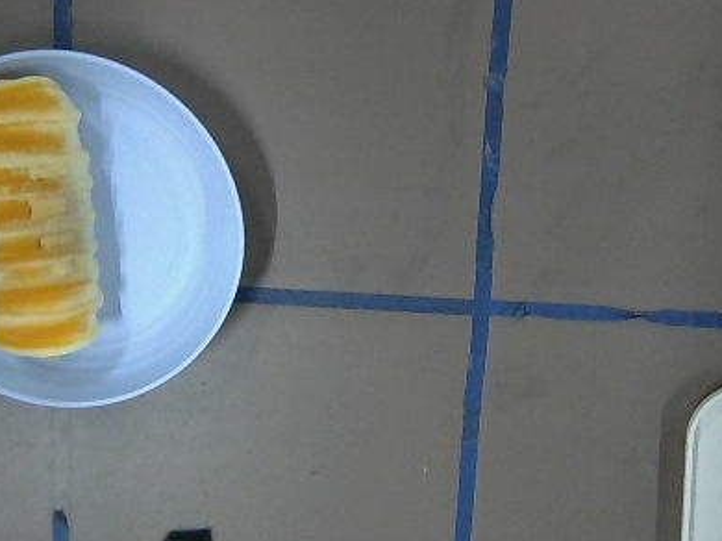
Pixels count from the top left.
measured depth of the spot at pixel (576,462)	52 cm.
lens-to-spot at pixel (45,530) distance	55 cm.
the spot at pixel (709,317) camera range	50 cm.
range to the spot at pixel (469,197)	49 cm.
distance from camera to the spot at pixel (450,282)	50 cm.
